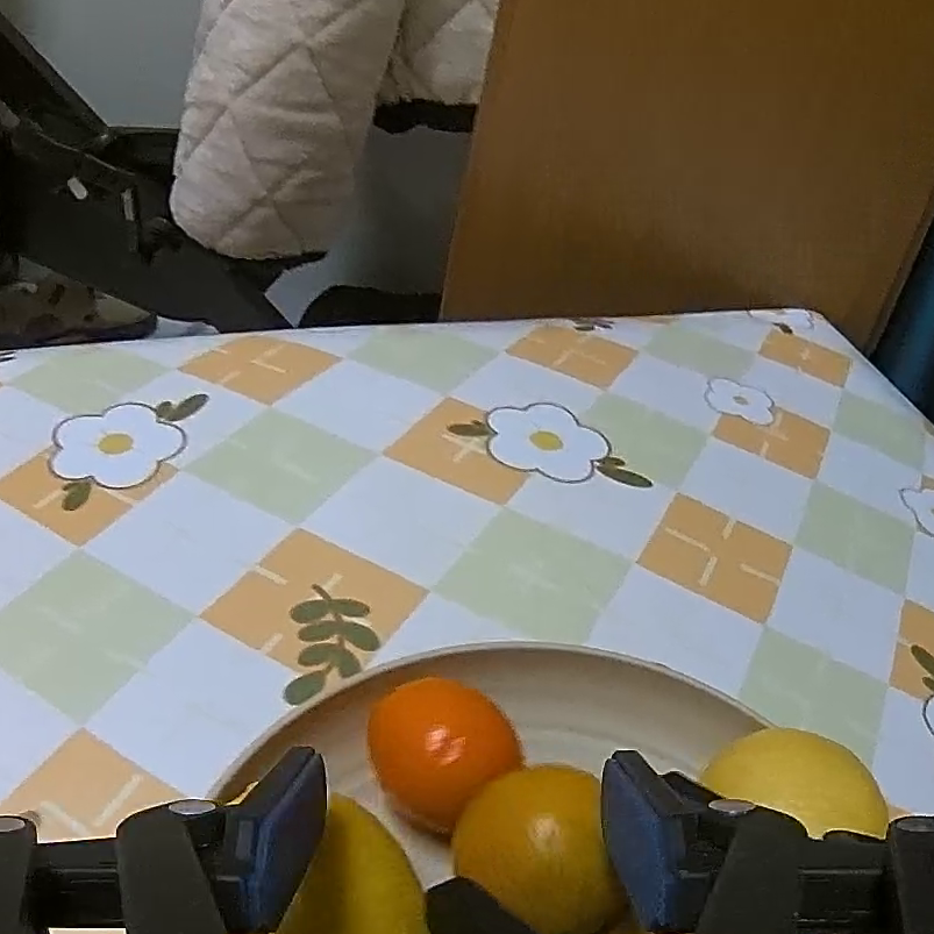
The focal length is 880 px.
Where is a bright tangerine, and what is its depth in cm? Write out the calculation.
Position in the image: (443, 736)
Edges: (387, 794), (488, 697)
Size in the image = sqrt((488 - 387)**2 + (794 - 697)**2) = 140 px
Real size ~ 3.5 cm
Depth = focal length * real size / size in the image = 880 * 3.5 / 140 = 22.0 cm
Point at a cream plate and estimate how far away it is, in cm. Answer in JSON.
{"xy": [596, 668], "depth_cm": 25.3}
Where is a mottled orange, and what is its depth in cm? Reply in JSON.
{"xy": [537, 846], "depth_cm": 17.3}
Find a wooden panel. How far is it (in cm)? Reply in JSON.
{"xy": [734, 43], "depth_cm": 45.4}
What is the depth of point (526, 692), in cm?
25.2
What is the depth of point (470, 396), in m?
0.396
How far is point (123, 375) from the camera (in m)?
0.365
